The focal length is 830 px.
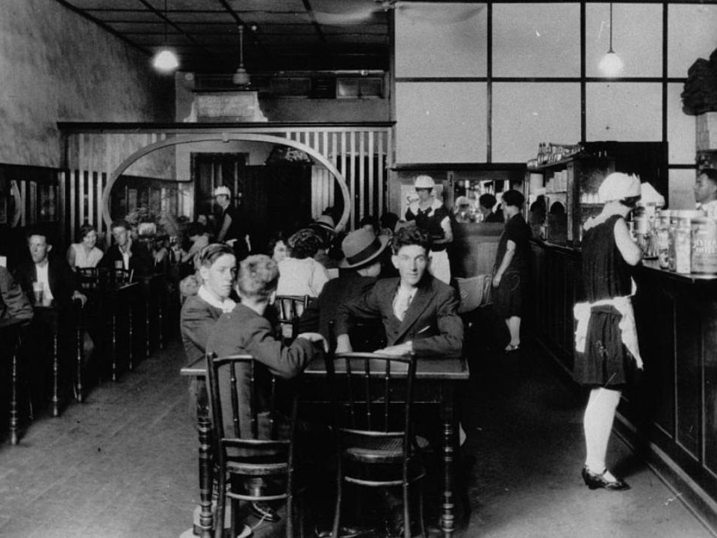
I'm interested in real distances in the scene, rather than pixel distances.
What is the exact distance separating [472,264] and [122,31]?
603 centimetres

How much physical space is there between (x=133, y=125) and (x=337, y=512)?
22.0ft

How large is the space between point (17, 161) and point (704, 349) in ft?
23.3

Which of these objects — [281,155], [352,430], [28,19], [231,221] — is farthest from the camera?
[281,155]

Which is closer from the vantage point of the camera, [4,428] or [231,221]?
[4,428]

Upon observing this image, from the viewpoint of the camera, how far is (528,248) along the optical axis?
8.63 meters

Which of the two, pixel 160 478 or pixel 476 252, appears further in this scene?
pixel 476 252

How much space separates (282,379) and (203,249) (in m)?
1.51

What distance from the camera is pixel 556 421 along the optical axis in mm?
6083

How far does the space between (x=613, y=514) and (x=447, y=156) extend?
648 centimetres

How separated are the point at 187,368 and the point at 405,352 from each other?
106 centimetres

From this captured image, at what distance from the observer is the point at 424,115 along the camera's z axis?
1022cm

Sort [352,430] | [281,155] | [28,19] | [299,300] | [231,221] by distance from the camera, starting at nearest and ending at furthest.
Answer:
[352,430], [299,300], [28,19], [231,221], [281,155]

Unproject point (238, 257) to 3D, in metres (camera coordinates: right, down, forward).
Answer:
(-1.50, -0.14, 10.29)

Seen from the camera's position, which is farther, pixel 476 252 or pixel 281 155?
pixel 281 155

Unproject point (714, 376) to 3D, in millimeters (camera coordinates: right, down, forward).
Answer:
(1725, 523, 4062)

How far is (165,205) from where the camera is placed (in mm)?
13872

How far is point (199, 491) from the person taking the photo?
4.60 metres

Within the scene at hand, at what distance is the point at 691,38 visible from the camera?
10.2 meters

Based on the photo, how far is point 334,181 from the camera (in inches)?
537

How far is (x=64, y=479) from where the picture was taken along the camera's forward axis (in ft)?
15.7

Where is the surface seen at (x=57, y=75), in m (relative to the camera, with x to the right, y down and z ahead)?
(-3.57, -2.29, 9.75)

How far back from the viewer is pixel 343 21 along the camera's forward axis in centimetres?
1105
